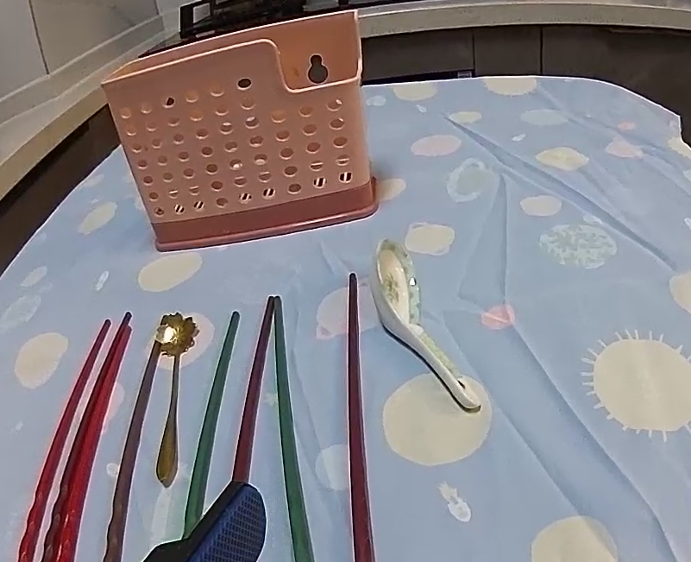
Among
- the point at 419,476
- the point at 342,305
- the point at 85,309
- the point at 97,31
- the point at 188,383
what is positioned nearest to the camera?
the point at 419,476

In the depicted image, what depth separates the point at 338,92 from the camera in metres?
0.35

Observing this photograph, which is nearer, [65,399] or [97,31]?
[65,399]

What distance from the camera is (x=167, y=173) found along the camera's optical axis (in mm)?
386

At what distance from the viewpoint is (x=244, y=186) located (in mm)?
385

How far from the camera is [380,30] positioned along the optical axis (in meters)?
0.84

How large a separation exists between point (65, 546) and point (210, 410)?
110 millimetres

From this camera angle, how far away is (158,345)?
1.064ft

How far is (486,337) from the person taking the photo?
0.28 m

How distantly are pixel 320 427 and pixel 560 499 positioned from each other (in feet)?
0.38

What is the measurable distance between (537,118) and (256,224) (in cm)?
29.8

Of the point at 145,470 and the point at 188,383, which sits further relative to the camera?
the point at 188,383

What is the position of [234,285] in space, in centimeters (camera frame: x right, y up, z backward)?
(-7.6, -0.2, -36.0)

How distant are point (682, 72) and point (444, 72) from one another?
0.46 m

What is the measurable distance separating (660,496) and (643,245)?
189 mm

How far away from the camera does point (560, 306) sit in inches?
11.14

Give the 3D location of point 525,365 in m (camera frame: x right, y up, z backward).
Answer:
(0.090, -0.042, -0.255)

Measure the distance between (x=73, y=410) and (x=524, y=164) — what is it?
0.39m

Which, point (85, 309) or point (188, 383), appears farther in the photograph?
point (85, 309)

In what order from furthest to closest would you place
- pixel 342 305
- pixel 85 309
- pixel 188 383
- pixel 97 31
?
pixel 97 31, pixel 85 309, pixel 342 305, pixel 188 383

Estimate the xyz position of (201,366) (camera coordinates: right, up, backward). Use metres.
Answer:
(-0.086, -0.047, -0.303)

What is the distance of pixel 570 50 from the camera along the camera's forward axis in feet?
2.72

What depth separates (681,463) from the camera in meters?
0.19
